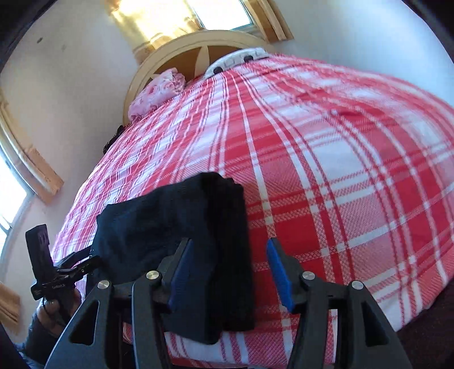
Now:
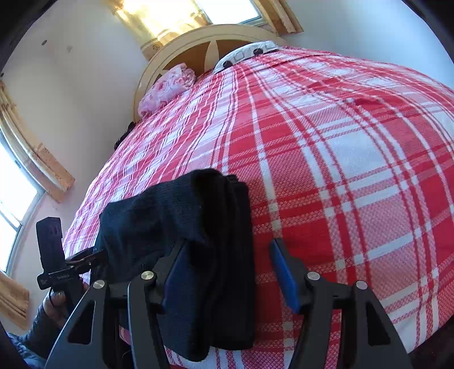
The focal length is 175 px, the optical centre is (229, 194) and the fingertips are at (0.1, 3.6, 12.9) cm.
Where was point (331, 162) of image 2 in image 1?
[315, 167]
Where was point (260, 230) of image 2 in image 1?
[254, 225]
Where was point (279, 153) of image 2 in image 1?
[270, 159]
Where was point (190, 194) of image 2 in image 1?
[198, 196]
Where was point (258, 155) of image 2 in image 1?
[251, 161]
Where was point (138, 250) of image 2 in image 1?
[141, 250]
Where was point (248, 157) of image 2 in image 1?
[242, 163]
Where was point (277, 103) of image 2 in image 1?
[267, 112]
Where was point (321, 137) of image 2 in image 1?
[307, 145]
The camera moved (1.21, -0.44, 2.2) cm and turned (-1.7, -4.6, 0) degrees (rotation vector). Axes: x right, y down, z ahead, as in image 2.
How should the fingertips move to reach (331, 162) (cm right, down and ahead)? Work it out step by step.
In image 1: (315, 167)
Lens distortion: too large to triangulate
Depth by eye ≈ 12.8 cm
Right of the camera ≈ 8.7 cm
Down from the camera ≈ -2.7 cm
From the fingertips = (right, down, depth) - fingertips = (8.7, -2.7, 12.8) - (0.1, 3.6, 12.9) = (8.6, -6.3, -0.1) cm
Is that point where the fingertips would close? no
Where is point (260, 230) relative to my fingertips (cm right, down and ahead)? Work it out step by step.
In image 1: (254, 225)
Lens distortion: small
Without the rotation = (254, 225) rotated by (1.7, 4.6, 0) degrees = (268, 220)
Parallax in y = 220 - 230 = -10 px
Pixels from centre = 220 - 194 = 26 px
Depth = (focal length × move down - pixels from centre × move ahead) / parallax = (175 × (-0.44) - 26 × 2.2) / (-10) = (-77 - 57.2) / (-10) = -134.2 / (-10) = 13.4 cm
Right of the camera = (x - centre x) × depth / focal length = (260 - 229) × 13.4 / 175 = 2.4 cm
Down from the camera = (y - centre y) × depth / focal length = (230 - 194) × 13.4 / 175 = 2.8 cm
From the fingertips = (right, down, depth) - fingertips = (2.4, 2.8, 13.4) - (0.1, 3.6, 12.9) = (2.3, -0.8, 0.5) cm
Is that point where the fingertips would close? maybe
